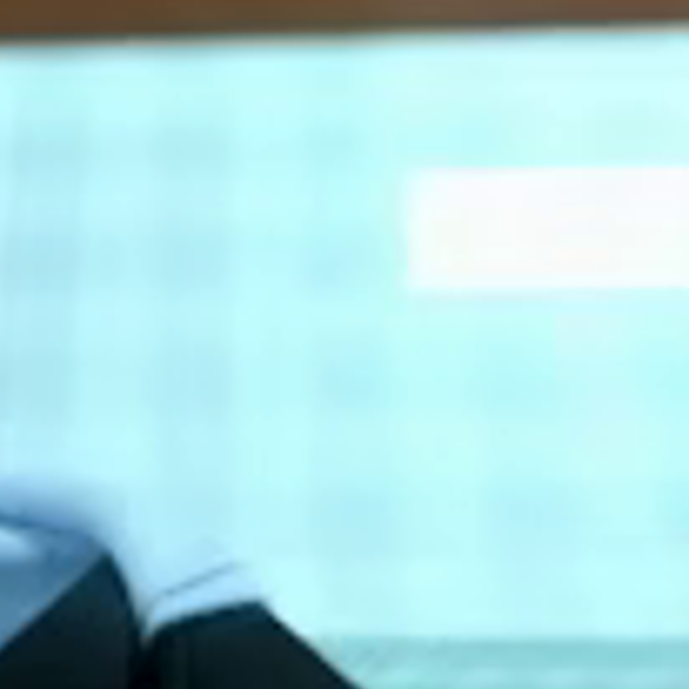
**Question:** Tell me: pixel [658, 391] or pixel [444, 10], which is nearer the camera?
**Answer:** pixel [658, 391]

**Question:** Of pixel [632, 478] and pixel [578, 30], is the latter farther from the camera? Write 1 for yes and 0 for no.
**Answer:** 1

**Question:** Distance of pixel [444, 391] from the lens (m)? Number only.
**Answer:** 0.755

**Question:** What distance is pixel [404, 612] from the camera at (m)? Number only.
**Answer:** 0.693

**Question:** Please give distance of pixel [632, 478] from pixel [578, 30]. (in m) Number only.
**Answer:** 0.281

